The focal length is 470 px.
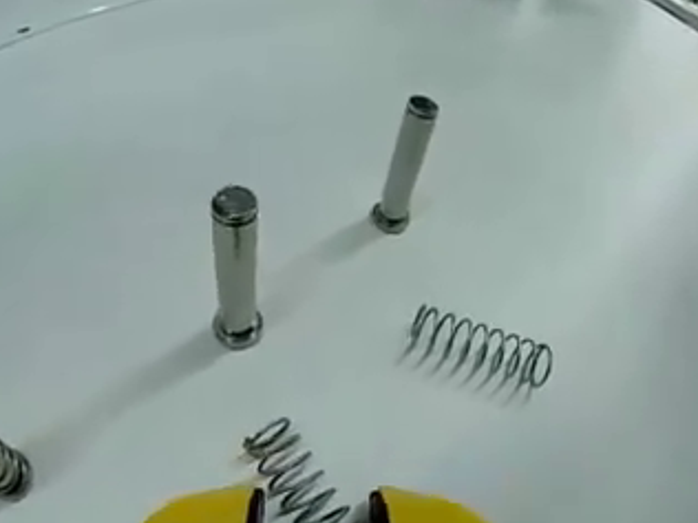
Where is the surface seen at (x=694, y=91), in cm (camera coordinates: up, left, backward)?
(24.8, -50.1, -50.4)

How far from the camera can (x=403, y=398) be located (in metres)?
0.147

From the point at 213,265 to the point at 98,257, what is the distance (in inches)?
1.87

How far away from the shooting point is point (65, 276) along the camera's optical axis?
0.155 meters

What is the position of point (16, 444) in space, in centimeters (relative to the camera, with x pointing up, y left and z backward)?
(-5.7, 10.4, -11.1)

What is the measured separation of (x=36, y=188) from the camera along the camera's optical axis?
7.20 inches

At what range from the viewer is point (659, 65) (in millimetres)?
536

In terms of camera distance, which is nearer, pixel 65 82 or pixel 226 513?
pixel 226 513

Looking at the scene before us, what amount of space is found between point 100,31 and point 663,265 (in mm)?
428

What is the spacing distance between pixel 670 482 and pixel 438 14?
1.450 ft

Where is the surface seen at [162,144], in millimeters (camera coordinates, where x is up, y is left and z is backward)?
(59, 92, -214)

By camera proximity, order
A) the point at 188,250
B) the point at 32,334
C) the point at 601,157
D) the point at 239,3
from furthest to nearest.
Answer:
the point at 239,3, the point at 601,157, the point at 188,250, the point at 32,334

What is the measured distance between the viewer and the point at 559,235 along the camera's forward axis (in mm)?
217

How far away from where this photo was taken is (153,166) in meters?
0.203

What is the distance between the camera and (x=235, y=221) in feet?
0.357

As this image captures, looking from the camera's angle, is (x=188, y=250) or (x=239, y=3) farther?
(x=239, y=3)

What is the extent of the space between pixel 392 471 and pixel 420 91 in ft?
0.786

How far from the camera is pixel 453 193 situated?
8.78 inches

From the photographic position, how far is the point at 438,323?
167 millimetres

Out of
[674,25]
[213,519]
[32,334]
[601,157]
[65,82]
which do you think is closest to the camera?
[213,519]

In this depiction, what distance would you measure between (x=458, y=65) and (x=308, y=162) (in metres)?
0.187

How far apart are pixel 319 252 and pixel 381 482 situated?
0.091 metres

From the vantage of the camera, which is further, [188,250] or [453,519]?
[188,250]
